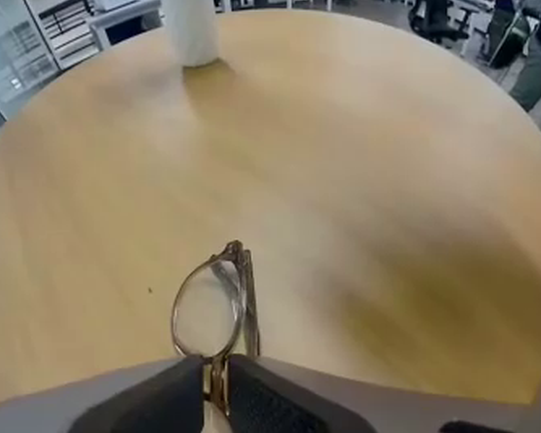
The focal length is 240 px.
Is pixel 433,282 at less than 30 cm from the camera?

Yep.

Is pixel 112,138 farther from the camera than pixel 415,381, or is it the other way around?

pixel 112,138

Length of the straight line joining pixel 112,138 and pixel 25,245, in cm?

16.5

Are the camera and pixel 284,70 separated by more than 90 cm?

Nope.

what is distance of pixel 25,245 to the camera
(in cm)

16.4

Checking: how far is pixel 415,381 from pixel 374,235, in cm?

10.0

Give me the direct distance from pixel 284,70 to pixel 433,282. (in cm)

33.2

